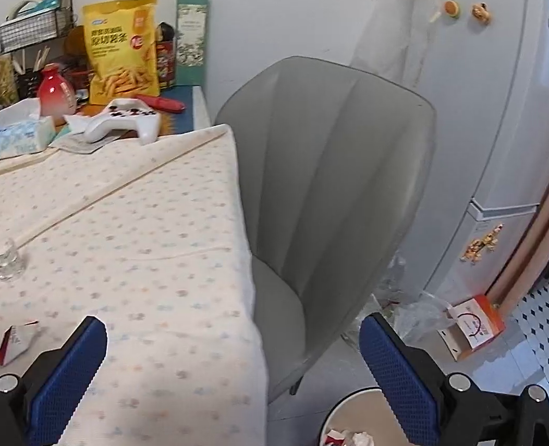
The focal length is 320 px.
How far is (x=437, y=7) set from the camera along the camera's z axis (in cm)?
75.2

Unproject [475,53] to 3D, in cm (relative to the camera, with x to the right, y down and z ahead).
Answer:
(60.5, -48.4, 70.3)

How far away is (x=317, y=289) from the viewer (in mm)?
612

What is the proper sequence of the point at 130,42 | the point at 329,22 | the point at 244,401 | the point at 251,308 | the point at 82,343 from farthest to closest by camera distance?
the point at 329,22
the point at 130,42
the point at 251,308
the point at 244,401
the point at 82,343

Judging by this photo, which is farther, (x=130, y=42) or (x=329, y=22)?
(x=329, y=22)

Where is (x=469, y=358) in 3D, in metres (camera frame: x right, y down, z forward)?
(0.825, 0.543, 1.060)

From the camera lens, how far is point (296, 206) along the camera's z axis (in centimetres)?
66.4

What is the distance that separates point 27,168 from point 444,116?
1.120 meters

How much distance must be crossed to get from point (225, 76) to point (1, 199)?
78.6 centimetres

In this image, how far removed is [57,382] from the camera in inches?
2.48

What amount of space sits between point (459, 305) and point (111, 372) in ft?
4.286

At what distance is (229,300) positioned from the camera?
11.84 inches

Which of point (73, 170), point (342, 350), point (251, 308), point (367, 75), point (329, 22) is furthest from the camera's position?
point (342, 350)

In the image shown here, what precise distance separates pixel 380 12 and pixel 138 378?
3.922ft

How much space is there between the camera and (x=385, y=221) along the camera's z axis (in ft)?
1.461

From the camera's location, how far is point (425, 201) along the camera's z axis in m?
1.058

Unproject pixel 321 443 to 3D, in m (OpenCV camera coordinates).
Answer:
(0.095, 0.381, 0.460)

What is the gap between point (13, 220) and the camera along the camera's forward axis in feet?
1.102

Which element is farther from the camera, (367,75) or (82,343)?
(367,75)

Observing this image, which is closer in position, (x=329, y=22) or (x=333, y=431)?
(x=333, y=431)

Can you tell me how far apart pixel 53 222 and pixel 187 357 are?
258 mm

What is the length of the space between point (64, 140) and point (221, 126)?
1.036 ft

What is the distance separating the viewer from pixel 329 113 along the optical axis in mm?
591
